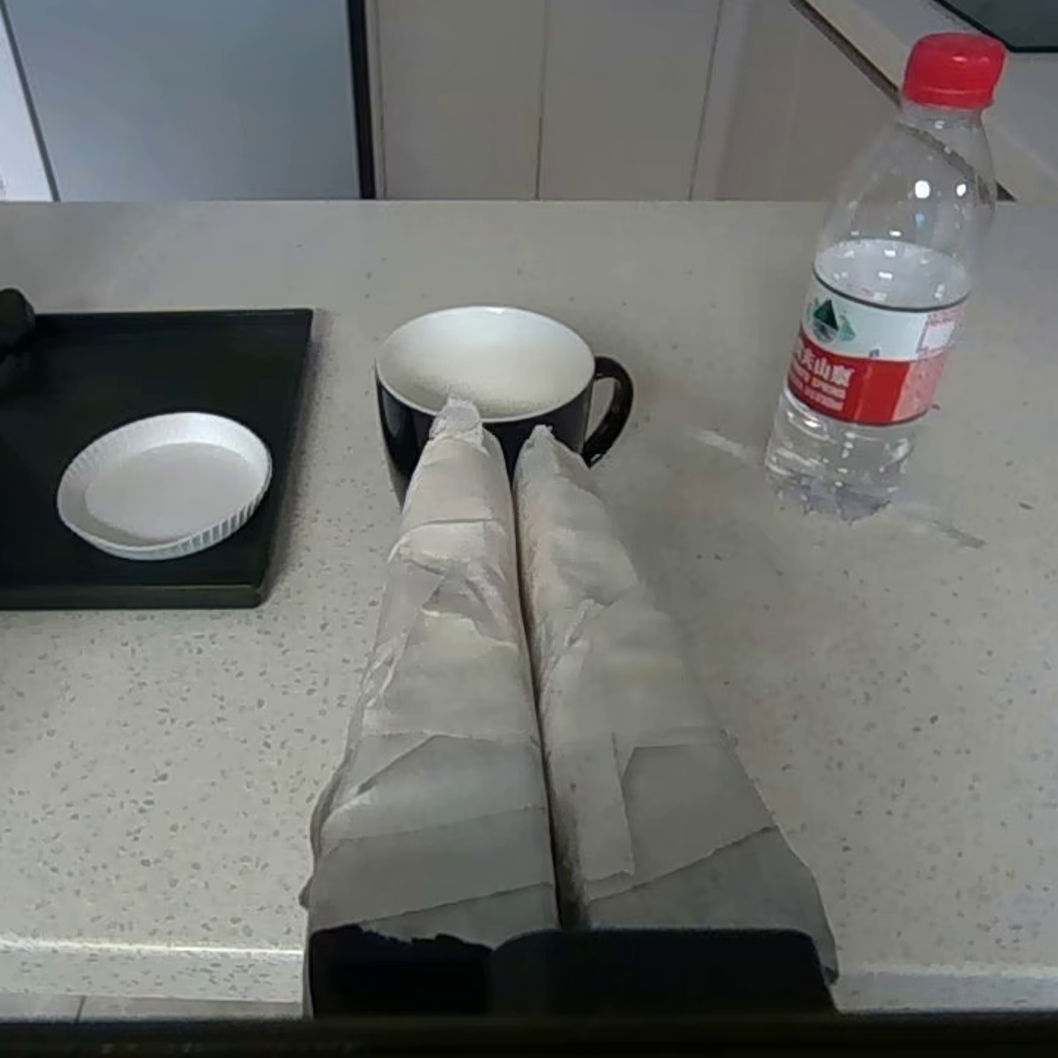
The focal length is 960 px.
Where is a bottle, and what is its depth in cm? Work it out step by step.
Location: (910, 215)
Edges: (817, 248), (967, 294)
Apparent size = √((967 − 817)² + (294 − 248)²) = 157 px
Actual size ≈ 5.8 cm
Depth = focal length × actual size / apparent size = 960 × 5.8 / 157 = 35.5 cm
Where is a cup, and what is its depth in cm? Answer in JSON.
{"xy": [504, 357], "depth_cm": 41.8}
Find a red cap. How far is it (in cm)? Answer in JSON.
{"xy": [955, 63], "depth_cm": 32.5}
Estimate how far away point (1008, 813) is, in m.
0.343
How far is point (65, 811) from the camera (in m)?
0.348
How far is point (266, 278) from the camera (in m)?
0.623
